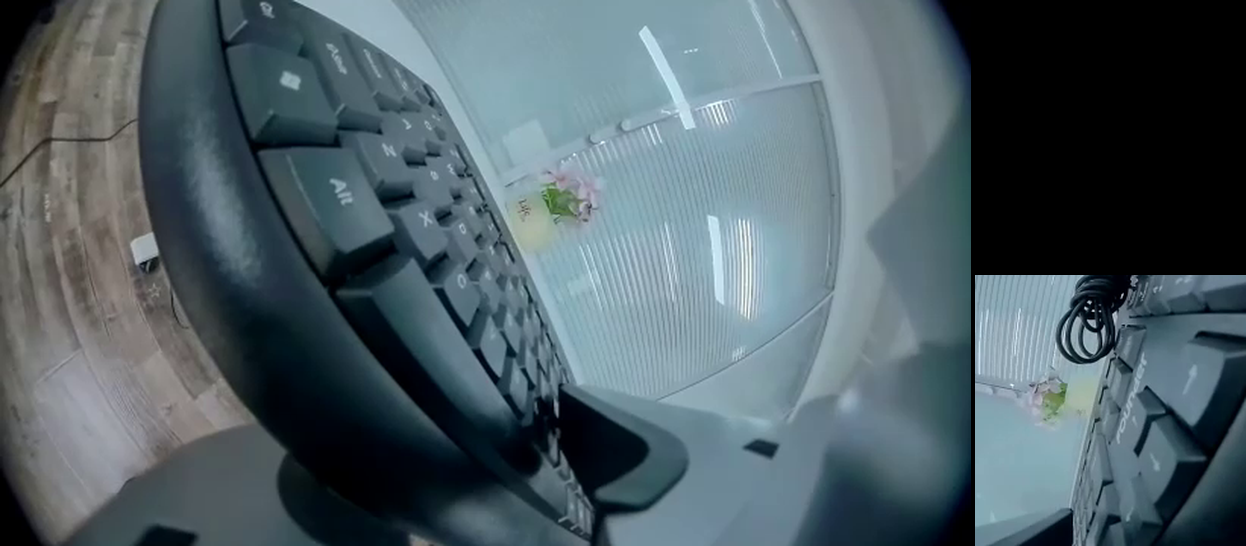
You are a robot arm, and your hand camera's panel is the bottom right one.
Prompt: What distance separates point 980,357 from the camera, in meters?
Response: Approx. 0.609 meters.

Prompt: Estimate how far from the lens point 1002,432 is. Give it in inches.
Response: Approx. 29.2 inches.

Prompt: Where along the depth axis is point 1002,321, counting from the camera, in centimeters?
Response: Approx. 56.7 centimeters.

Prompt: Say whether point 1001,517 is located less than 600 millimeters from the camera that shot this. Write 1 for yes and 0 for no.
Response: 0

